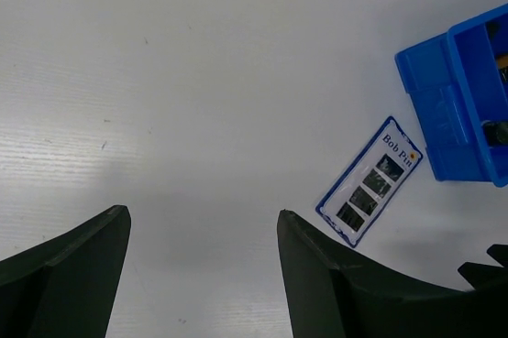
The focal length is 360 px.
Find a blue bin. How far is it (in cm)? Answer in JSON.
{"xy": [450, 76], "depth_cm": 41.0}
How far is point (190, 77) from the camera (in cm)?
40.0
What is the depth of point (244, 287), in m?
0.421
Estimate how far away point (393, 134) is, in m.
0.478
